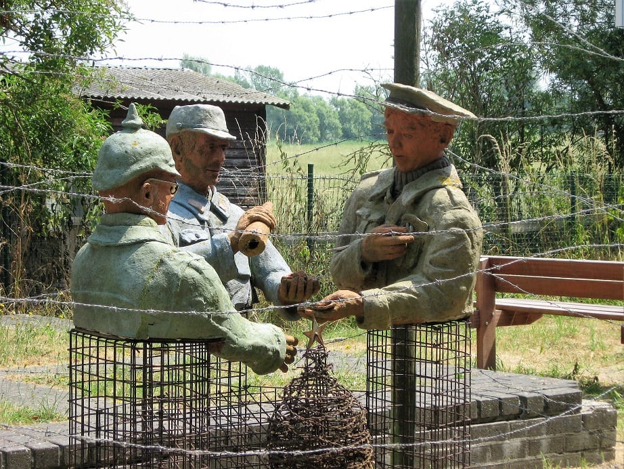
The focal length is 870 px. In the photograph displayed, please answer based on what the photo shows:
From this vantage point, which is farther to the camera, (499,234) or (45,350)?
(499,234)

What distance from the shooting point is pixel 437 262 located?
3.63m

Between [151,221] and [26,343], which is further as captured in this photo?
[26,343]

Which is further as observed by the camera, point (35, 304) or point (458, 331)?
point (35, 304)

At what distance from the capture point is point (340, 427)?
350 centimetres

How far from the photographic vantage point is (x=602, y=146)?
1227cm

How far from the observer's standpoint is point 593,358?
802 cm

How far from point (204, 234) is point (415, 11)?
1571 millimetres

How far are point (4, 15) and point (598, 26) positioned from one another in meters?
10.6

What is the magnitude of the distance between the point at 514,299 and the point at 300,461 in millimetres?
5056

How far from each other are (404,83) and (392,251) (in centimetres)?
110

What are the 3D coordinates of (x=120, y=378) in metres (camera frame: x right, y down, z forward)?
(-1.41, 1.06, 6.36)

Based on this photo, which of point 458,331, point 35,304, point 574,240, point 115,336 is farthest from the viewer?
point 574,240

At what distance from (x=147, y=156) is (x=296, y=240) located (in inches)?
225

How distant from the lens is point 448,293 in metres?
3.65

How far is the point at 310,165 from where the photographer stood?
9.66 metres

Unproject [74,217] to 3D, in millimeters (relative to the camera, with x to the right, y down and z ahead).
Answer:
(-2679, -187, 9773)

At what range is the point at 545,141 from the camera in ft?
50.3

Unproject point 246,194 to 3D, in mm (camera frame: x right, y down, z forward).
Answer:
(-726, -440, 9617)

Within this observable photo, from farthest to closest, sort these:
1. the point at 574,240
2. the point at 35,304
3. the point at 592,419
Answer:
the point at 574,240 → the point at 35,304 → the point at 592,419

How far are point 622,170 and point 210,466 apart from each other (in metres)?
11.3

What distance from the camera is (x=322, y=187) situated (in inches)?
374

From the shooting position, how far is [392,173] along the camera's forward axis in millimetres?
4039
